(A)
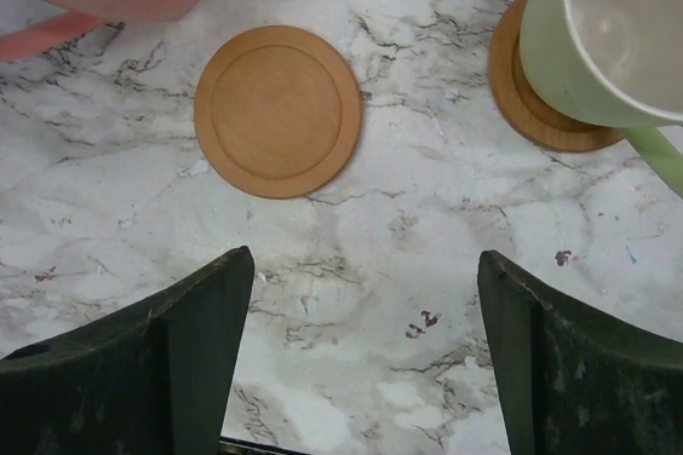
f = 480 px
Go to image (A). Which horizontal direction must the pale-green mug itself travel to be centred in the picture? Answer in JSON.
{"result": "left"}

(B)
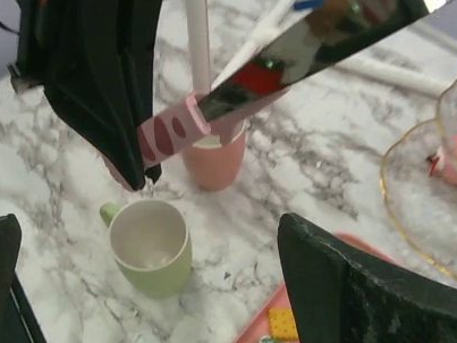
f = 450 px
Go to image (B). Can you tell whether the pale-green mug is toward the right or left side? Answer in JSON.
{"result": "left"}

